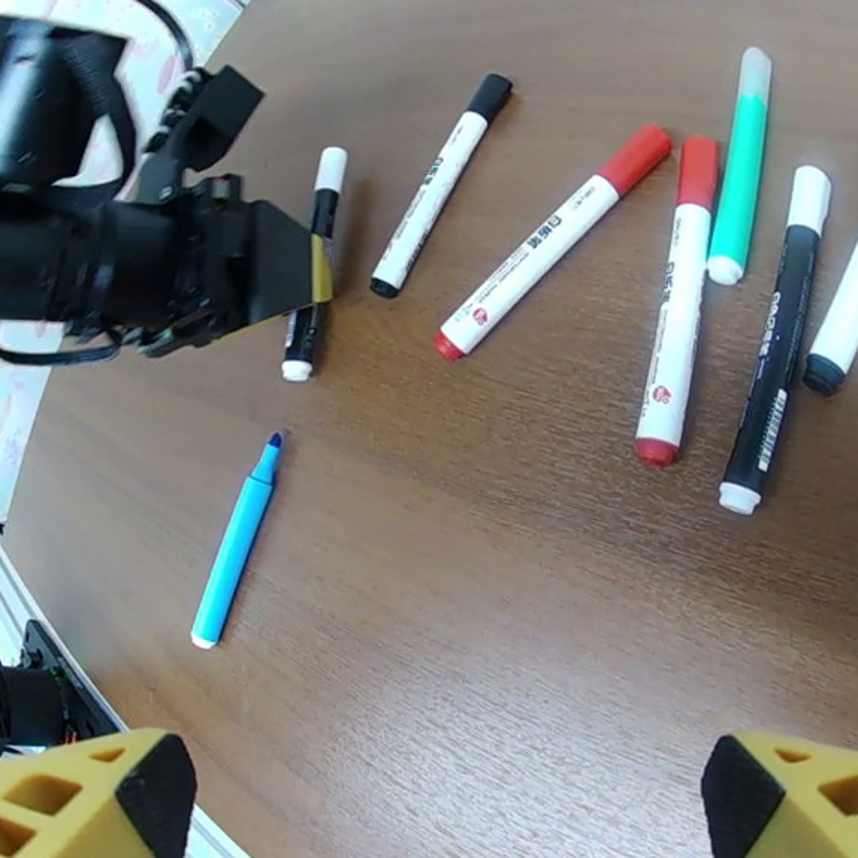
Say whether the blue marker is left of the gripper.
A) No
B) Yes
Answer:
B
What distance is the blue marker from the camera at?
A) 123.2 centimeters
B) 15.7 centimeters
C) 61.9 centimeters
D) 31.2 centimeters
Answer:
D
